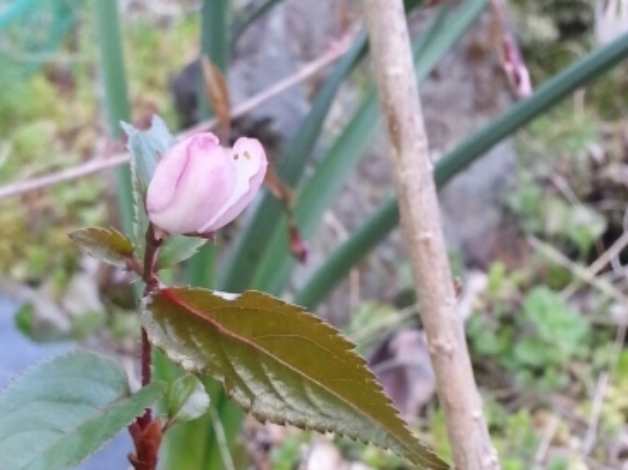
- the reddish-green leaf at (280, 364) / the flower bud petal at (205, 184) distance: 3.7cm
- the flower bud petal at (205, 184) z-depth: 25.4cm
- the surface at (24, 395) observed depth: 27.6cm
- the reddish-green leaf at (280, 364) camera distance: 26.2cm
- the surface at (193, 175) depth: 25.4cm
- est. distance the surface at (443, 337) to the surface at (24, 395): 11.0cm
- sensor-to-surface at (443, 337) distance: 33.4cm
- estimated depth of the surface at (438, 318): 33.5cm
